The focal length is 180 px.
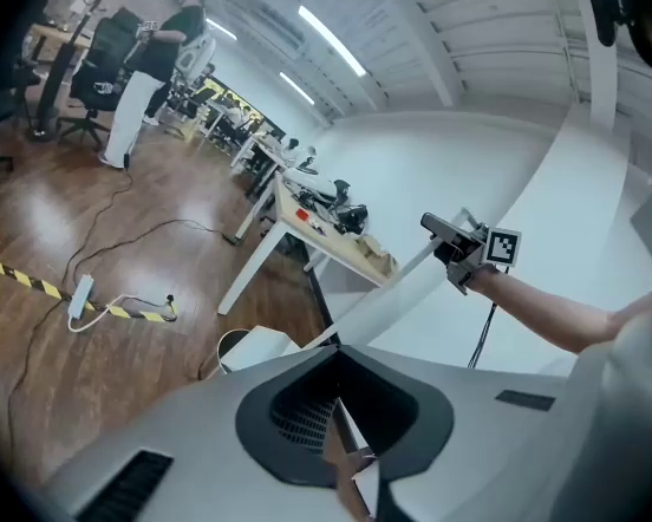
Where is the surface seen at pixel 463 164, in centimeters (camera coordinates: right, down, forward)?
(119.6, -84.3, 118.0)

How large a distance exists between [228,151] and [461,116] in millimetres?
4518

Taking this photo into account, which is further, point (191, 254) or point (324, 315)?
point (324, 315)

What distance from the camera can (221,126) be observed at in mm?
3210

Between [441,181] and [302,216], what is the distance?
4.328 ft

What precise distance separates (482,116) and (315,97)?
4272mm

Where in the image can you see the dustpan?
(260, 346)

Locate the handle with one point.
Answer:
(411,266)

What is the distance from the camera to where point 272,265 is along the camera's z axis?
5.861 ft

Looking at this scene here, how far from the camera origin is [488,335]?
0.576 meters

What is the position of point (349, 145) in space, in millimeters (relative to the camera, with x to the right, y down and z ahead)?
(412, -2195, 2999)

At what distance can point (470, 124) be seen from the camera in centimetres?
122.6

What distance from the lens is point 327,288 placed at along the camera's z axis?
1836 millimetres

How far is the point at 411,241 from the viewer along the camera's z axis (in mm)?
1337

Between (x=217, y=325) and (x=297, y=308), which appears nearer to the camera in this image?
(x=217, y=325)

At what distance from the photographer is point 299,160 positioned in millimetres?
3419

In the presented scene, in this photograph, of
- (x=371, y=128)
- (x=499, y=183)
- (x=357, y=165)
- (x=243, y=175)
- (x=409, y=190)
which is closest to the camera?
(x=499, y=183)

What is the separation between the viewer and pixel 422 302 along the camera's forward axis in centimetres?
87.0

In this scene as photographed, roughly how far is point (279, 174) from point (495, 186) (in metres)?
1.699
